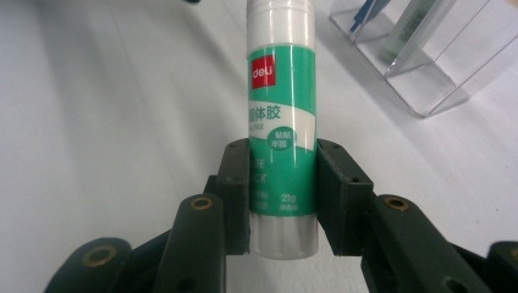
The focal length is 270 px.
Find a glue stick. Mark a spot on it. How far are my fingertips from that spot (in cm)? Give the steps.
Where the fingertips would meet: at (279, 161), depth ≈ 11.2 cm
Glue stick: at (279, 18), depth ≈ 7.8 cm
Forward = object depth − fingertip depth = 7.8 − 11.2 = -3.4 cm
Right of the fingertips ≈ -0.3 cm
Down from the fingertips ≈ -4.4 cm
Straight-line distance = √(forward² + right² + down²) = √((-3.4)² + (-0.3)² + (-4.4)²) = 5.6 cm
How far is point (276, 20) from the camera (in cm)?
7.8
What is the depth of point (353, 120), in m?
0.184
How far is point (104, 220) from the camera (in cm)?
13.4
